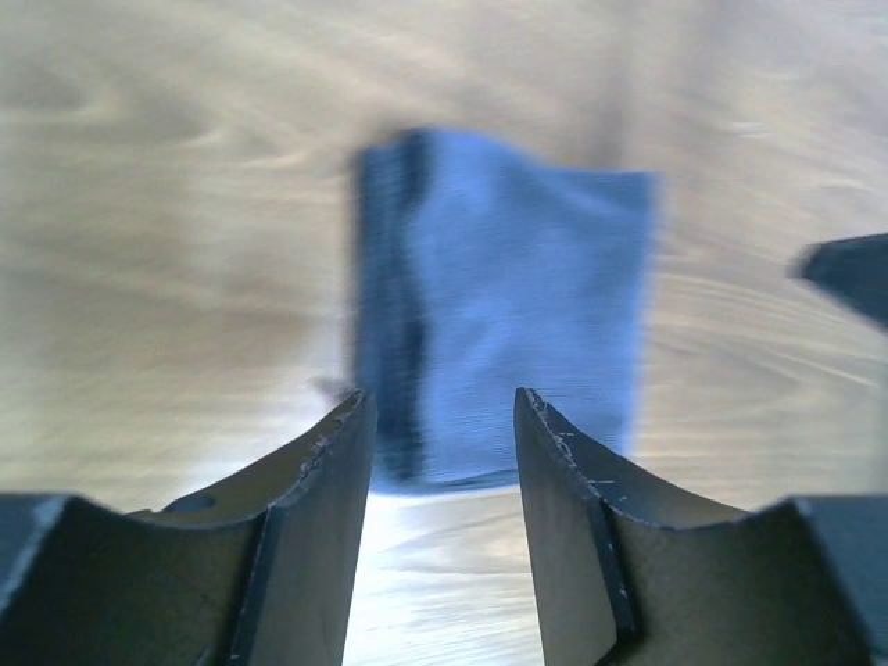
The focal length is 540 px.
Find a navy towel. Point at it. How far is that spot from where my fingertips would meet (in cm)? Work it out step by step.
Where the fingertips would meet: at (441, 401), depth ≈ 14.9 cm
Navy towel: at (504, 260), depth ≈ 24.2 cm
Ahead = object depth - fingertip depth = 24.2 - 14.9 = 9.3 cm
Right of the fingertips ≈ 2.7 cm
Down from the fingertips ≈ -5.2 cm
Straight-line distance = √(ahead² + right² + down²) = √(9.3² + 2.7² + (-5.2)²) = 11.0 cm
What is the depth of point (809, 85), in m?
0.364
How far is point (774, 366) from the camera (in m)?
0.371
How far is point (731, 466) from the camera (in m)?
0.356
